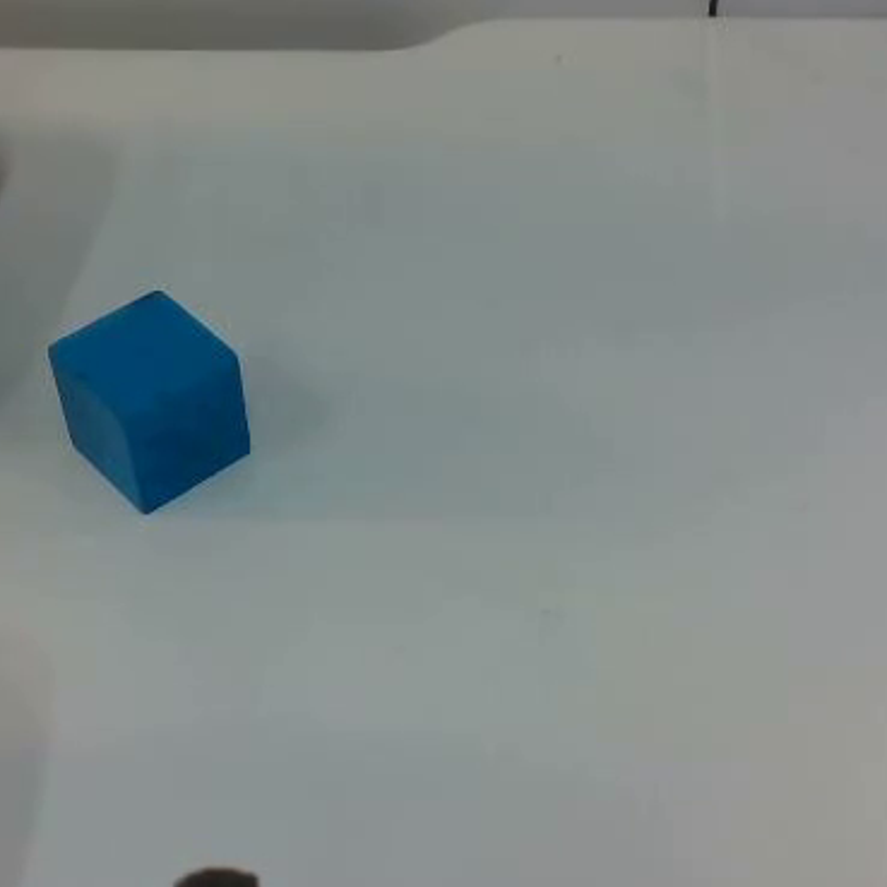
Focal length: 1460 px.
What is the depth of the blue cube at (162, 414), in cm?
51.5
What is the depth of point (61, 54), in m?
0.73
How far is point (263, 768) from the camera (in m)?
0.45
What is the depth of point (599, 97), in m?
0.68
